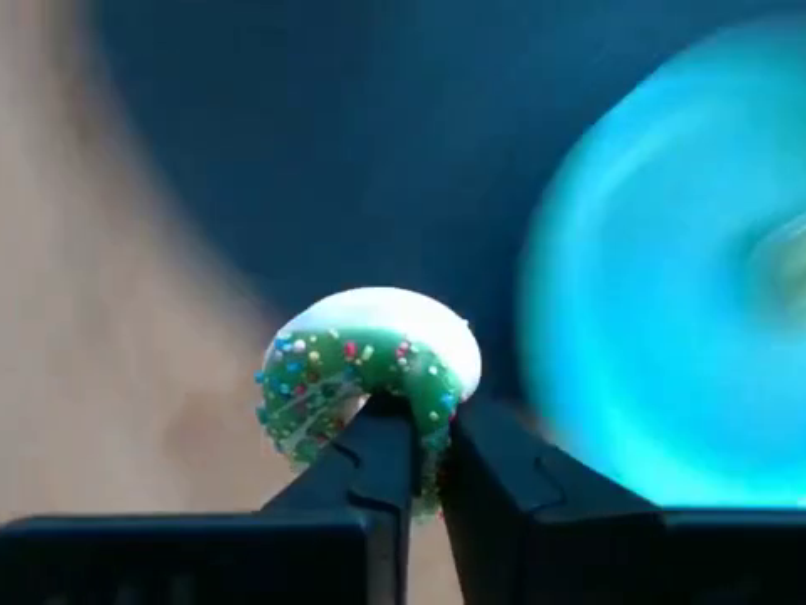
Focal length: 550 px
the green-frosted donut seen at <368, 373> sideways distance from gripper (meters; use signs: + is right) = -0.012
